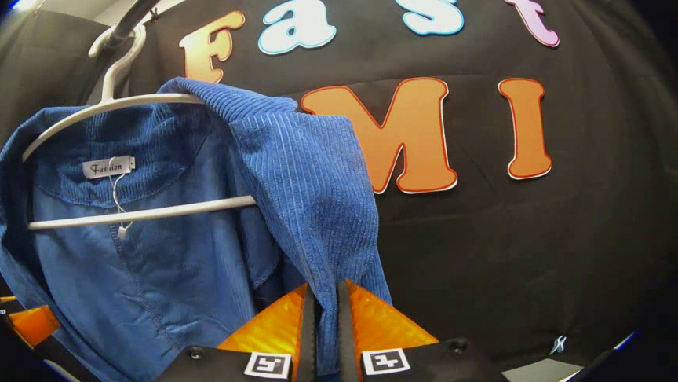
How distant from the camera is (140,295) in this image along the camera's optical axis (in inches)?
6.97

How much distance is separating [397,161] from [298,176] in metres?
0.50

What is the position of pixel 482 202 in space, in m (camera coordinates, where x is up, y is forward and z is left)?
(-0.040, 0.595, -0.387)

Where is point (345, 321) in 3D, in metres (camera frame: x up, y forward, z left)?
(-0.068, 0.101, -0.004)

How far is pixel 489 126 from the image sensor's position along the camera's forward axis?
0.57 m

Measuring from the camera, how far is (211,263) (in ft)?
0.68

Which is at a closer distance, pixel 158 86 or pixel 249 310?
pixel 249 310

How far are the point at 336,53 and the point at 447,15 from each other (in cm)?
40.5

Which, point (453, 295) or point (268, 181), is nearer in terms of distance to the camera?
point (268, 181)

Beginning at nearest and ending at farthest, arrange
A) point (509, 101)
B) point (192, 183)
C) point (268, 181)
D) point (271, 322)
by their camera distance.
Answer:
point (271, 322), point (268, 181), point (192, 183), point (509, 101)

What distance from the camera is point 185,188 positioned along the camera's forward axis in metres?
0.19

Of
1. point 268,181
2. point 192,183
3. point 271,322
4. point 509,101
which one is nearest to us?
point 271,322

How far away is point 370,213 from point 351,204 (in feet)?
0.06

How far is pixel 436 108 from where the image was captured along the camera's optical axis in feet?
1.92

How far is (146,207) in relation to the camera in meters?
0.17

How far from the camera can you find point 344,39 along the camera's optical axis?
1.989ft

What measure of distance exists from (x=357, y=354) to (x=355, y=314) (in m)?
0.03

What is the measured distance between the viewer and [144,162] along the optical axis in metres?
0.17

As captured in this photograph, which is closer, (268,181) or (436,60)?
(268,181)

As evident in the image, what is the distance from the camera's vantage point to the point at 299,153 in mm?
148

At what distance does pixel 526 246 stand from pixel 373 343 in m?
0.76

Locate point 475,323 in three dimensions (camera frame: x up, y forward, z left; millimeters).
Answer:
(-513, 647, -468)

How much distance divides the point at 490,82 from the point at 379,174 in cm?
45.3
